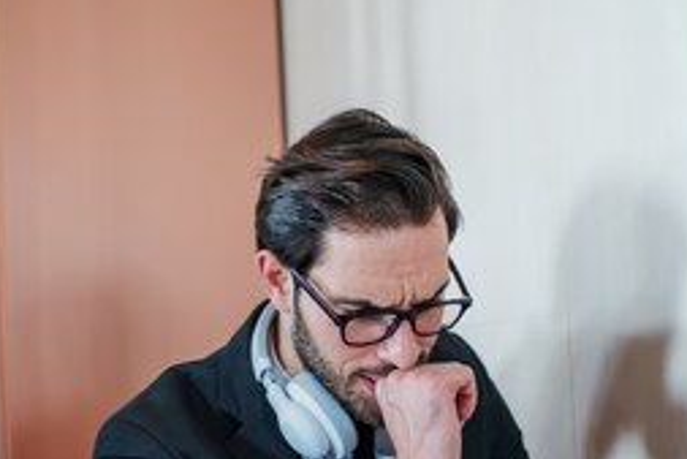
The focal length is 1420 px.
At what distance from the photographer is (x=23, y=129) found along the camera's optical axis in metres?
2.39

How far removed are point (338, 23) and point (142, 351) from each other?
0.66 m

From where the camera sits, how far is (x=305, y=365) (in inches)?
67.9

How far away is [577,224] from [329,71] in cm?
76

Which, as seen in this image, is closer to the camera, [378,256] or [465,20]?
[378,256]

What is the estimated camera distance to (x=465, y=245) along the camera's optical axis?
213 cm

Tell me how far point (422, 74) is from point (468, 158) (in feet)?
0.64

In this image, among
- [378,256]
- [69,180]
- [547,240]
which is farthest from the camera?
[69,180]

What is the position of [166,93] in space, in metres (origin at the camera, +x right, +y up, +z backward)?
(-0.31, 0.24, -2.53)

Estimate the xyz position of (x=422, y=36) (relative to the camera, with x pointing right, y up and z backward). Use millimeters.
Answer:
(123, 299, -2235)

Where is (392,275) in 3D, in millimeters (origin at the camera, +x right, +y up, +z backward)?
(57, -54, -1646)

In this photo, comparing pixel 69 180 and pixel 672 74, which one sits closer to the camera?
pixel 672 74

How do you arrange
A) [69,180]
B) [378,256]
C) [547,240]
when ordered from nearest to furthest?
[378,256]
[547,240]
[69,180]

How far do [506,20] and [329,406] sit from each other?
2.19 ft

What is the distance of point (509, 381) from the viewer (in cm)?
203

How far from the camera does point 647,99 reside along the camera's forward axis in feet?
5.71

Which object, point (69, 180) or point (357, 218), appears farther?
point (69, 180)

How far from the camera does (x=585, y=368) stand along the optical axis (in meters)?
1.86

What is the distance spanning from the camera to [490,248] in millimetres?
2066

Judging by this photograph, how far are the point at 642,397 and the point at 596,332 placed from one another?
0.41ft

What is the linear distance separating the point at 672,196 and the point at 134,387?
1077mm

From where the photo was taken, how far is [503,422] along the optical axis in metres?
1.80

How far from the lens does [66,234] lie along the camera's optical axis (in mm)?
2398
